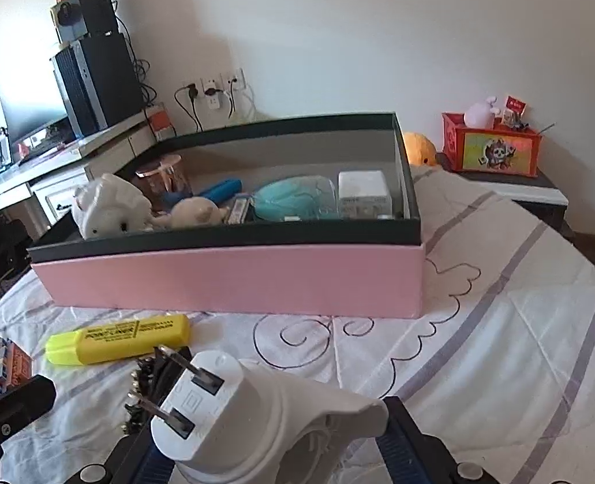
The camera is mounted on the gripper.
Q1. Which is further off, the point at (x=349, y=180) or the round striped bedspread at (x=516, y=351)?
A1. the point at (x=349, y=180)

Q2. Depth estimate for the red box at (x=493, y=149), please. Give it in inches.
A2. 41.7 inches

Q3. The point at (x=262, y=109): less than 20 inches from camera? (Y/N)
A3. N

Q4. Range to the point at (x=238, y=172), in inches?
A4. 15.9 inches

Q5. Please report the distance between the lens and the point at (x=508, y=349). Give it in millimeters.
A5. 152 millimeters

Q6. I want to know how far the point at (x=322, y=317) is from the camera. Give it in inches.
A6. 7.7 inches

